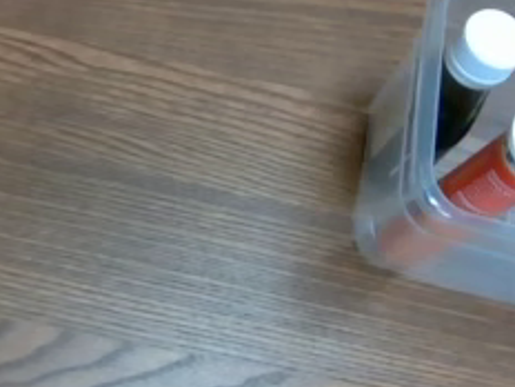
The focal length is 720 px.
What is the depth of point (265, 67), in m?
0.42
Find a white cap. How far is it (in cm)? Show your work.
Location: (487, 54)
Endpoints: (466, 85), (511, 16)
Span in the image = √((511 − 466)² + (85 − 16)²) = 82 px
Real span ≈ 3.4 cm
Distance = focal length × real span ÷ span in the image = 720 × 3.4 ÷ 82 = 29.9 cm
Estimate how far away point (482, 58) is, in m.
0.31
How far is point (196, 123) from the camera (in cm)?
40.2
